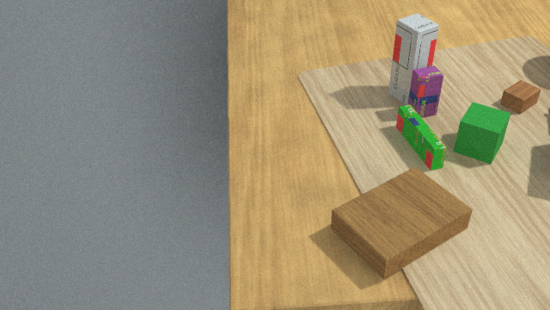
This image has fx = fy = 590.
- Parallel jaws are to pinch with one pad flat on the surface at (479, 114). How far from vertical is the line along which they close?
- around 0°
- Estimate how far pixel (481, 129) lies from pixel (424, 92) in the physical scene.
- around 0.105 m
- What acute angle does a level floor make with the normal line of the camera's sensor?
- around 40°
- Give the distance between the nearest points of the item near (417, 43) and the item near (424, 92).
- around 0.007 m
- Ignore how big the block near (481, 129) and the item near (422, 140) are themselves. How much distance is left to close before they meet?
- around 0.030 m
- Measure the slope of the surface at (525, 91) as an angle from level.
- around 0°
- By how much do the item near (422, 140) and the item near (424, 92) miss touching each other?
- around 0.017 m
